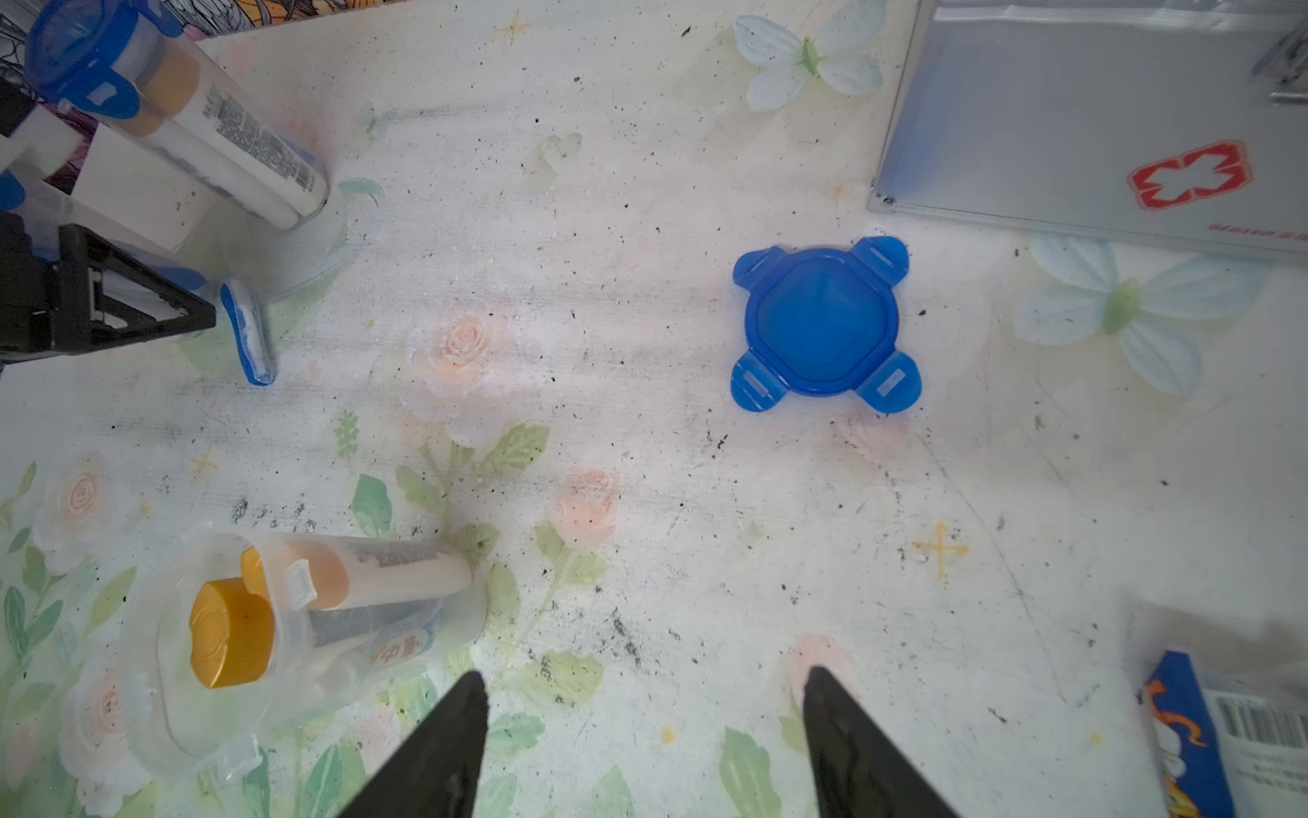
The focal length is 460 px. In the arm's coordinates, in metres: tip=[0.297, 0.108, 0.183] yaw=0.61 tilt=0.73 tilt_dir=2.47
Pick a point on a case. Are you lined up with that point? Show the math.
Case: at (1097, 128)
Spot straight below the gripper: (719, 597)
Offset right in the picture ≈ 0.174 m
Offset up in the picture ≈ 0.195 m
Picture right, in the arm's axes = (cos(yaw), sin(yaw)) = (cos(0.61), sin(0.61)) = (0.820, 0.573)
Picture up, in the arm's axes = (-sin(yaw), cos(yaw)) = (-0.573, 0.820)
Move = offset right × picture right + offset up × picture up = 0.174 × (0.820, 0.573) + 0.195 × (-0.573, 0.820) = (0.031, 0.260) m
New position = tip + move = (0.297, 0.108) + (0.031, 0.260) = (0.328, 0.368) m
Distance to move = √(0.031² + 0.260²) = 0.262 m
Lined up (within 0.02 m)? 0.262 ≥ 0.02, so no
